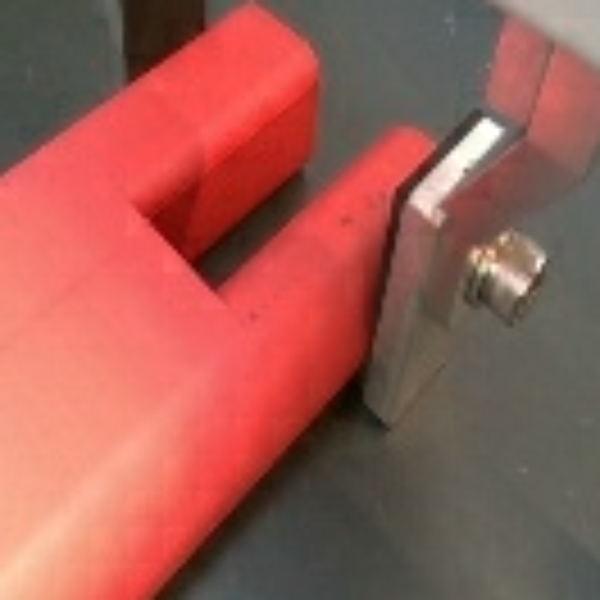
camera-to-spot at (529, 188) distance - 12 centimeters
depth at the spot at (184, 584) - 11 centimeters
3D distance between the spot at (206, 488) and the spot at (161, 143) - 6 centimeters
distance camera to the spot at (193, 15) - 17 centimeters
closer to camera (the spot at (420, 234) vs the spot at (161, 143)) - The spot at (420, 234)
